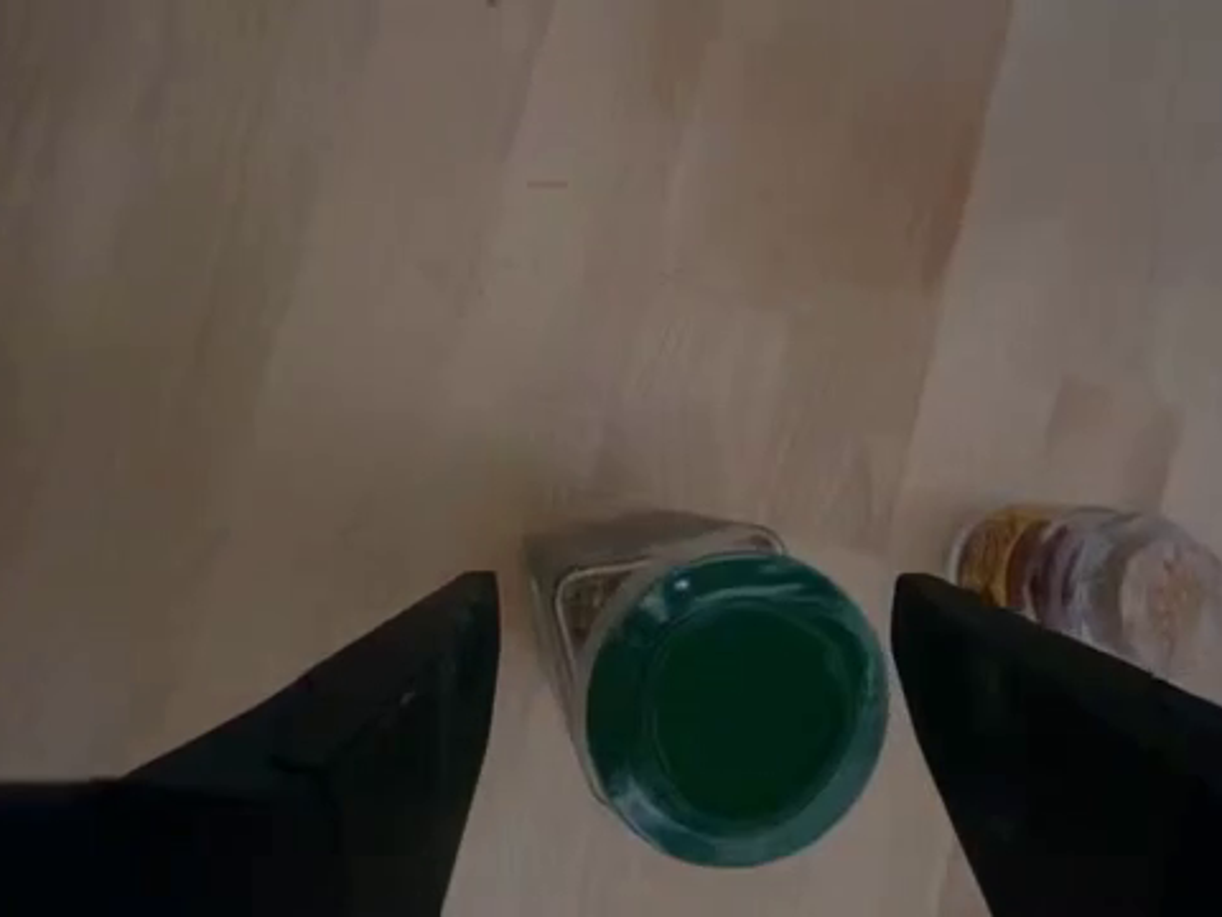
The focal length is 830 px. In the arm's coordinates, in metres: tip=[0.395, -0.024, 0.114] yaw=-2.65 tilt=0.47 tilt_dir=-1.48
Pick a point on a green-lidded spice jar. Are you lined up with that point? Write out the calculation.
Green-lidded spice jar: at (734, 701)
Going straight down, the gripper lands at: (700, 611)
Gap right in the picture: about 0.004 m
Gap up in the picture: about -0.011 m
Picture right, in the arm's axes = (cos(yaw), sin(yaw)) = (cos(-2.65), sin(-2.65)) = (-0.882, -0.472)
Picture up, in the arm's axes = (-sin(yaw), cos(yaw)) = (0.472, -0.882)
Move = gap right * picture right + gap up * picture up = 0.004 * (-0.882, -0.472) + (-0.011) * (0.472, -0.882) = (-0.009, 0.008) m
Target = tip + move = (0.395, -0.024) + (-0.009, 0.008) = (0.386, -0.016) m
Distance to move = sqrt((-0.009)^2 + 0.008^2) = 0.012 m
Lined up (within 0.02 m)? 0.012 < 0.02, so yes
